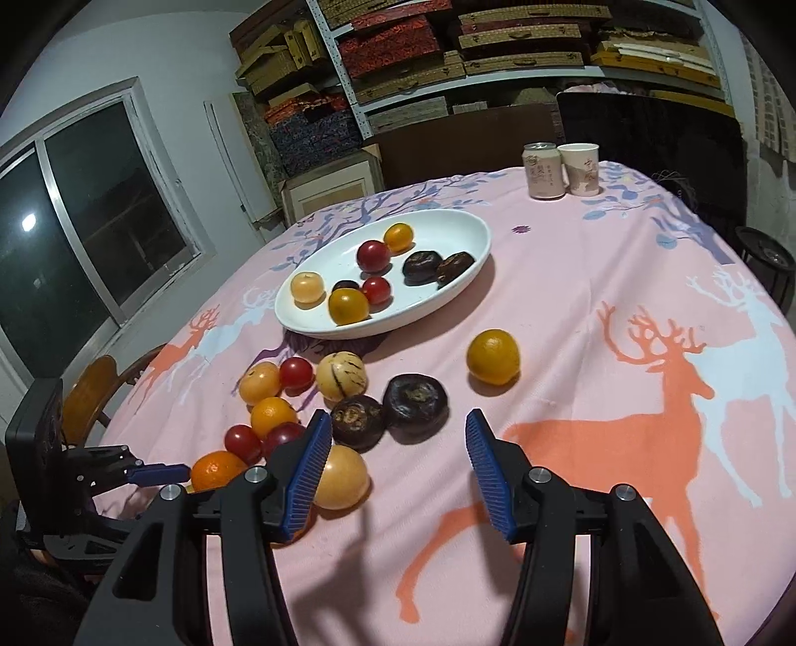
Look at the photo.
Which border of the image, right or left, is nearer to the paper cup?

right

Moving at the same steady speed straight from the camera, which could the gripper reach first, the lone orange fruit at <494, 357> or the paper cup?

the lone orange fruit

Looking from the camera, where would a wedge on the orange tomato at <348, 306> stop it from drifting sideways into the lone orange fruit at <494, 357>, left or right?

right

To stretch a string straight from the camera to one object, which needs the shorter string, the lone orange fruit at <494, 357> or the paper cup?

the lone orange fruit

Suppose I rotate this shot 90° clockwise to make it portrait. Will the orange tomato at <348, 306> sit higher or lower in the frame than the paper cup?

higher

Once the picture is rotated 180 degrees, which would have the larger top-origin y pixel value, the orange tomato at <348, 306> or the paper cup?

the paper cup

